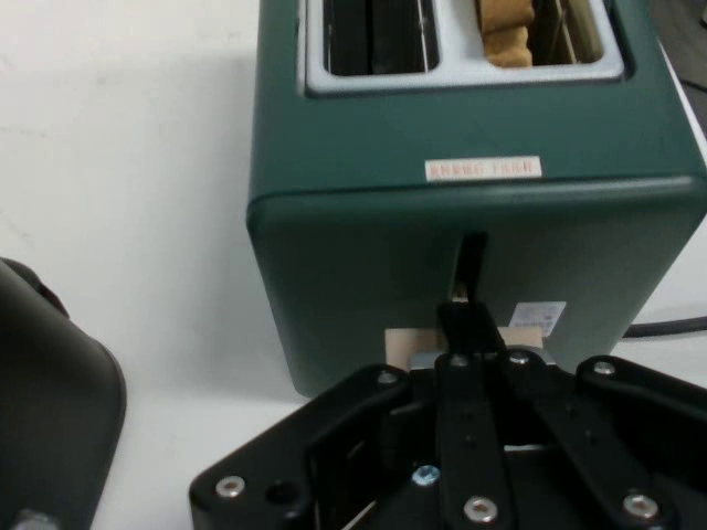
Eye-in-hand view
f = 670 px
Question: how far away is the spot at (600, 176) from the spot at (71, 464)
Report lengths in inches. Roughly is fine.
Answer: ~9 inches

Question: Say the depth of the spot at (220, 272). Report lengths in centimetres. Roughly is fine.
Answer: ~34 centimetres

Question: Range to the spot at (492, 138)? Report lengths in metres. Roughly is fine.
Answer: ~0.18 metres

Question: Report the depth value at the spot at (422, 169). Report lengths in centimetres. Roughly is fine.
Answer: ~18 centimetres

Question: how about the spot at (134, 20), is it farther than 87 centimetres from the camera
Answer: No

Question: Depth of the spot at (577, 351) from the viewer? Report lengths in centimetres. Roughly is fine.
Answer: ~24 centimetres

